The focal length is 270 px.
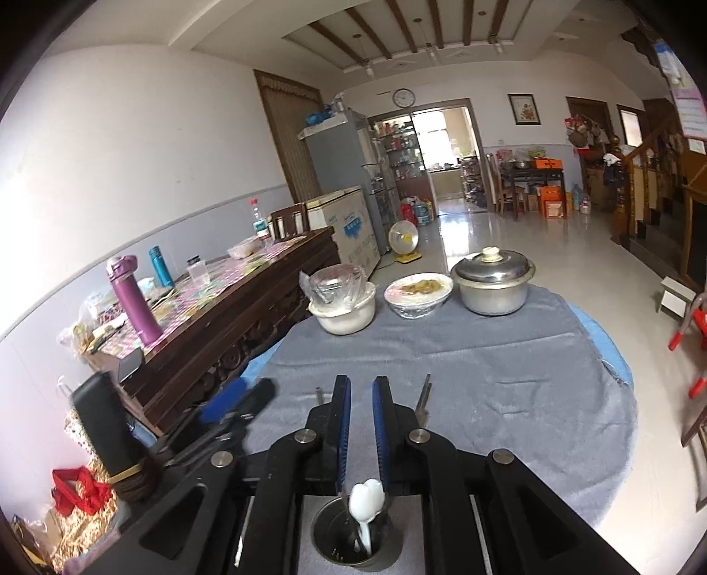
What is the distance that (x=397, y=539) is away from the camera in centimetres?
24.5

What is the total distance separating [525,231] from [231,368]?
3459mm

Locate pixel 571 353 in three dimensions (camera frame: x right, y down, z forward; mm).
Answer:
(417, 80, 406)

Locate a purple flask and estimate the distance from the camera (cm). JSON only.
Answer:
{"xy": [133, 301], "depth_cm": 45.2}

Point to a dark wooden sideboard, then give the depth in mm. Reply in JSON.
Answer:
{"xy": [230, 323], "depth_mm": 632}

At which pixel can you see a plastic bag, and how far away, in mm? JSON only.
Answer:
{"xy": [336, 288], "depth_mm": 648}

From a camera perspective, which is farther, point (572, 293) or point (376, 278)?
point (376, 278)

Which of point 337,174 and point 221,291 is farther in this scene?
point 337,174

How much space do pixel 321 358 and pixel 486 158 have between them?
4.557 meters

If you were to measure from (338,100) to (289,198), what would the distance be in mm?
1338

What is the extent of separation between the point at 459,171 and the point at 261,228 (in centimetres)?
444.3

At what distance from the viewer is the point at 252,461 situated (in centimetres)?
7.1

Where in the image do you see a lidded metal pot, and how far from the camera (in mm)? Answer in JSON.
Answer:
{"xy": [493, 281], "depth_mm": 543}

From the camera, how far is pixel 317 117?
8.098 feet

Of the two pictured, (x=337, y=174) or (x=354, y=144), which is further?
(x=337, y=174)

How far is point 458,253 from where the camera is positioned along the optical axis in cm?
269.0

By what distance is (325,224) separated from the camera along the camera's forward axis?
6.019ft

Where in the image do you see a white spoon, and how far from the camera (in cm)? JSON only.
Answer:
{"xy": [367, 500], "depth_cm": 20.8}

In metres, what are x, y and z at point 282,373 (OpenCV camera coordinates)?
(-0.181, 0.148, 0.623)

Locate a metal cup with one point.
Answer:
(325, 538)

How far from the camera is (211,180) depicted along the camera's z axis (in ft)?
5.270

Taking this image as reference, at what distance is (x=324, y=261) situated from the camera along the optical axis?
1070mm

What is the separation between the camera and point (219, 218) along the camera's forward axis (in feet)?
5.581
